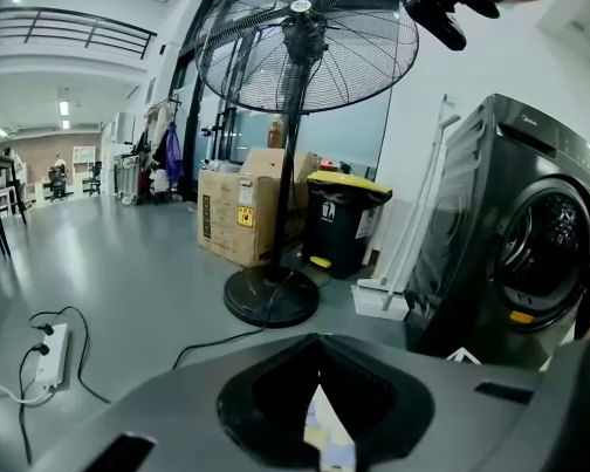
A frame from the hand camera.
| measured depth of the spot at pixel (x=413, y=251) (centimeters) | 84.2 |
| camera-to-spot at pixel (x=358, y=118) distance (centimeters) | 129.6 |
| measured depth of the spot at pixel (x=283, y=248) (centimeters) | 117.3 |
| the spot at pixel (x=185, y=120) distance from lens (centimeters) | 221.6 |
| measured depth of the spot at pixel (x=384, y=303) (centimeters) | 65.2 |
